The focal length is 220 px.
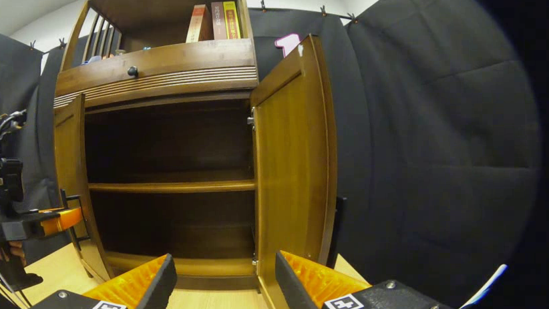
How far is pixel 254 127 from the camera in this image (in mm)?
458

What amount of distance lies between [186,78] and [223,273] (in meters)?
0.602

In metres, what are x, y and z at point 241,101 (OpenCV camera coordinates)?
(-0.079, -0.152, 0.522)

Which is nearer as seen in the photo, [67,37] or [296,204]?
[296,204]

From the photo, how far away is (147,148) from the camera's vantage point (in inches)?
31.55

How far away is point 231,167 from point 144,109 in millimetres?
472

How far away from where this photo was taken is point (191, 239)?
0.732 meters

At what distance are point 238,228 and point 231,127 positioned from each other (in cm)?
49.2

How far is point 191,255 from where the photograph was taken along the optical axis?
0.599m

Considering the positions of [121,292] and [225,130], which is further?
[225,130]

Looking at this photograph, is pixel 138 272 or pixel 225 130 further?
pixel 225 130

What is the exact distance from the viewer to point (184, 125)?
83.0 centimetres

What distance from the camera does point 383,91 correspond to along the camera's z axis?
103.4 cm

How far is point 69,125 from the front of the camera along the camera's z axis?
0.273 metres

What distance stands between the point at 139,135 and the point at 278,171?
75.1cm

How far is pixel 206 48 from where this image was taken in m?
0.444

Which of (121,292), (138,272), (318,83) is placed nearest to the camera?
(121,292)

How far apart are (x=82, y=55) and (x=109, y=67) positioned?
0.978 meters

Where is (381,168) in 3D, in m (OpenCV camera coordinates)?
(0.600, 0.082, 1.073)

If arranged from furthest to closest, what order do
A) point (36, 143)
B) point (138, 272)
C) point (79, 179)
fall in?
point (36, 143) > point (79, 179) > point (138, 272)

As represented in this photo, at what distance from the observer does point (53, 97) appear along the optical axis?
29.79 inches

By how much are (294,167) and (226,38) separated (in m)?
0.577

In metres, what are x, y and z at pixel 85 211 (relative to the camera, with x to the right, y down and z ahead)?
(-0.345, 0.127, 0.271)
